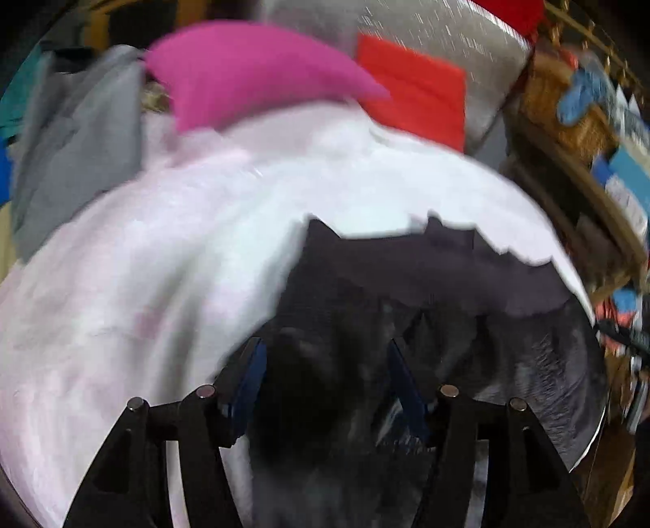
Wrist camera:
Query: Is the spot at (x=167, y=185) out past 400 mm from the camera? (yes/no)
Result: No.
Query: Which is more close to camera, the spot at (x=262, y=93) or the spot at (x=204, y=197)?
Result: The spot at (x=262, y=93).
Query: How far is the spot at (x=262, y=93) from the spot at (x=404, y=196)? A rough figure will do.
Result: Approx. 239 mm.
